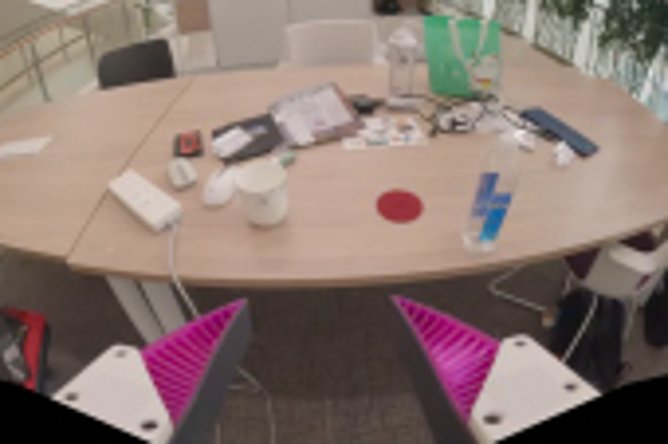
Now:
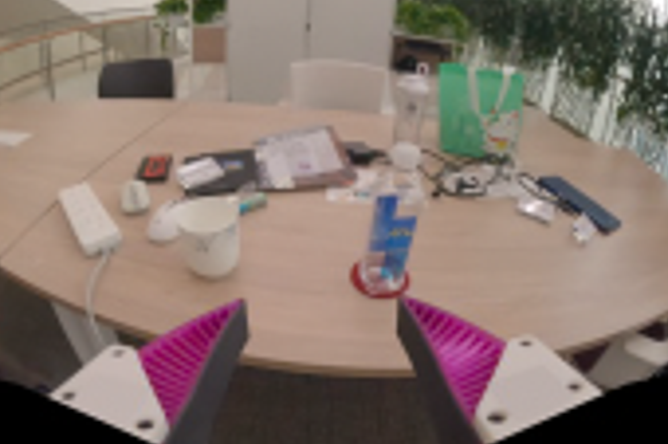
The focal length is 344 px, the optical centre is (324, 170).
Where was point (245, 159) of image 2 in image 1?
[266, 123]
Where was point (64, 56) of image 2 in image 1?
[46, 52]
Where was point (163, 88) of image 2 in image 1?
[163, 68]
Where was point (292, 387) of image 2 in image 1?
[328, 320]
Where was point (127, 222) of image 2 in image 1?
[181, 195]
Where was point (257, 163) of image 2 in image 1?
[277, 125]
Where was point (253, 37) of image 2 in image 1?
[235, 0]
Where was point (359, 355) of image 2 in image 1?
[395, 265]
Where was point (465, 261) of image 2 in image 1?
[464, 186]
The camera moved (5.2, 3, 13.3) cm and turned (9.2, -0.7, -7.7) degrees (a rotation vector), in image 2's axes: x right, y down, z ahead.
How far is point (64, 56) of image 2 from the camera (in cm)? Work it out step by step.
Same point in image 1: (46, 52)
Lens distortion: too large to triangulate
Depth ≈ 326.0 cm
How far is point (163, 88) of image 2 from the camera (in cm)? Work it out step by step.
Same point in image 1: (163, 68)
Lens distortion: too large to triangulate
Depth ≈ 160.0 cm
